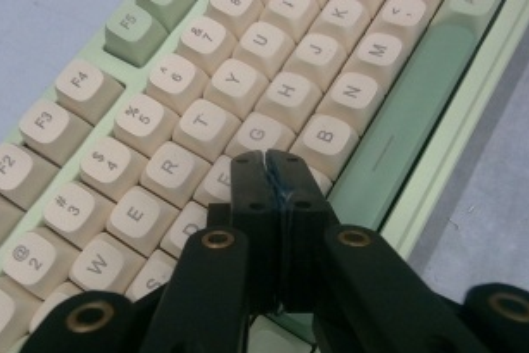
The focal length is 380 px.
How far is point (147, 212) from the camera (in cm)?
11.6
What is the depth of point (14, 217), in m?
0.123
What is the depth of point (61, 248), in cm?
11.5
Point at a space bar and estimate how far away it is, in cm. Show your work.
Location: (364, 191)
Endpoints: (388, 97), (434, 123)
Apparent size = sqrt((434 - 388)^2 + (123 - 97)^2) = 53 px
True size: about 1.7 cm
Distance from the camera = focal length * true size / apparent size = 380 * 1.7 / 53 = 12.2 cm
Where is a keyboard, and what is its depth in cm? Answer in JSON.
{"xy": [350, 81], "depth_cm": 12.4}
